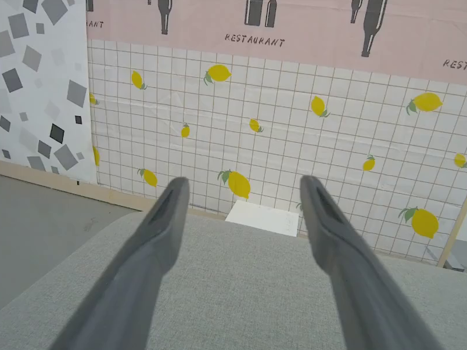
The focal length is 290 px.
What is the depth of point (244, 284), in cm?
35.1
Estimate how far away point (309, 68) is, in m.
0.823
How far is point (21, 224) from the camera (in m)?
1.041
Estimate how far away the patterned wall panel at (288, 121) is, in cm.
94.0
